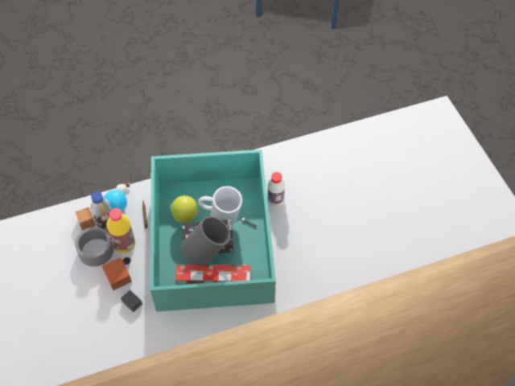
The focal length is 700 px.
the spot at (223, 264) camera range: 180 centimetres
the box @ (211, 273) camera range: 179 centimetres
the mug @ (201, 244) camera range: 168 centimetres
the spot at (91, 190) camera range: 292 centimetres
